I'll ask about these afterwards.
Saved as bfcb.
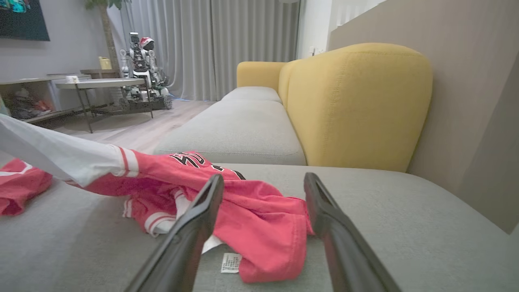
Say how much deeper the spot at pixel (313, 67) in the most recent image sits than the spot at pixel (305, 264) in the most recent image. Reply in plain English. 54.9 centimeters behind.
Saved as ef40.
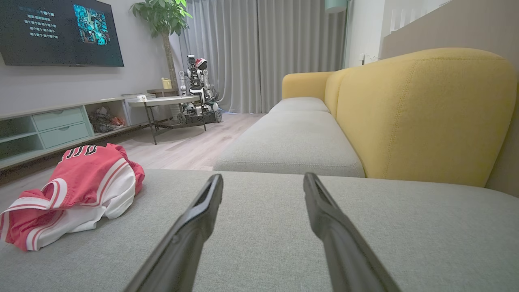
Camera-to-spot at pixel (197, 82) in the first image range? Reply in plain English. Its depth is about 373.5 centimeters.
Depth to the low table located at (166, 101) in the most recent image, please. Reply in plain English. Around 218.8 centimeters.
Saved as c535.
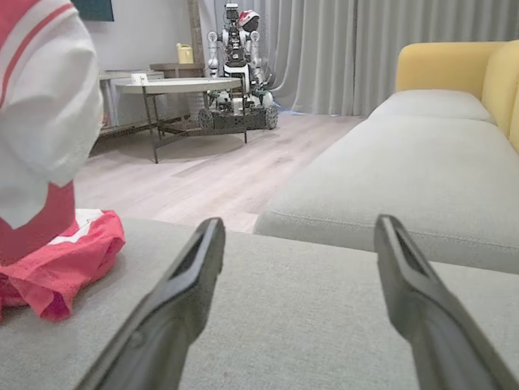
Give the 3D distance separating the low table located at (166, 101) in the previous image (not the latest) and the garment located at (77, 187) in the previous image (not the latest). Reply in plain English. Close to 208.5 centimeters.
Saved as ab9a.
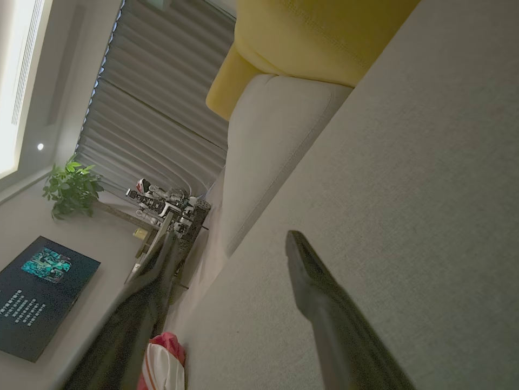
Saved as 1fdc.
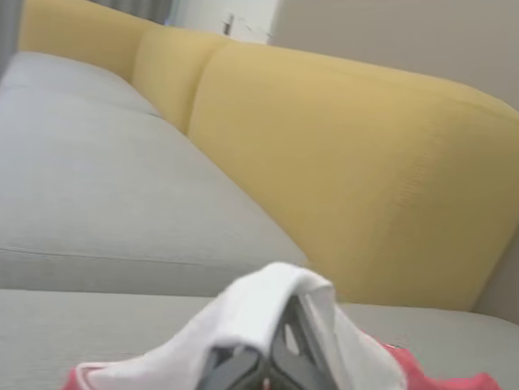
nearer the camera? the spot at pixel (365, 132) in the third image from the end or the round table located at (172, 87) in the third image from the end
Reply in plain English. I'd say the spot at pixel (365, 132) in the third image from the end.
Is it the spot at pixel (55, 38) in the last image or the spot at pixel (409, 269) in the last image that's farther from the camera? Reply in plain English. The spot at pixel (55, 38) in the last image is the more distant one.
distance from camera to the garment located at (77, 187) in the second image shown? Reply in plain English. The camera is 35.5 centimeters from the garment located at (77, 187) in the second image shown.
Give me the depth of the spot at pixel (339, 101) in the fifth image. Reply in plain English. Close to 86.6 centimeters.
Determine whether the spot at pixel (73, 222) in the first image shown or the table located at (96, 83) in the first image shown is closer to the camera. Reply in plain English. The spot at pixel (73, 222) in the first image shown is in front.
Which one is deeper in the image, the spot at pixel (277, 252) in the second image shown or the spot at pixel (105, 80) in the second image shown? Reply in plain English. Farther: the spot at pixel (105, 80) in the second image shown
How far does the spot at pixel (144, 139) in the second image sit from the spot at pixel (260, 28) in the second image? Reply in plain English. I'd say 274.0 centimeters.
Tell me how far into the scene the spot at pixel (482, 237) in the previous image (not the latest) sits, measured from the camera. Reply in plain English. 17.5 centimeters.
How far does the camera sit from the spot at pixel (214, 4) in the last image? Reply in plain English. It's 265.3 centimeters away.
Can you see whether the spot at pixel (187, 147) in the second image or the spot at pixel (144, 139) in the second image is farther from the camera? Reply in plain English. the spot at pixel (144, 139) in the second image
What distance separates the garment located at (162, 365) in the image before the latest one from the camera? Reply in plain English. Its depth is about 43.3 centimeters.
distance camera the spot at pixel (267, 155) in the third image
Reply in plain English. Estimated at 243.4 centimeters.
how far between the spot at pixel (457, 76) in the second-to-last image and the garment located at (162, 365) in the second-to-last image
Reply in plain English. They're about 56.1 centimeters apart.
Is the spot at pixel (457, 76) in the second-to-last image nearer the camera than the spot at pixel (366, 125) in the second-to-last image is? yes
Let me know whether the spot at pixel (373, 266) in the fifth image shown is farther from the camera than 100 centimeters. no
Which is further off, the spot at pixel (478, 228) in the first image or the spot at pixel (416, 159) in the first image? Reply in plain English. That's the spot at pixel (416, 159) in the first image.
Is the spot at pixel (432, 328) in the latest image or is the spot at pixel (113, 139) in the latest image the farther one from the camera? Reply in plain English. My answer is the spot at pixel (113, 139) in the latest image.
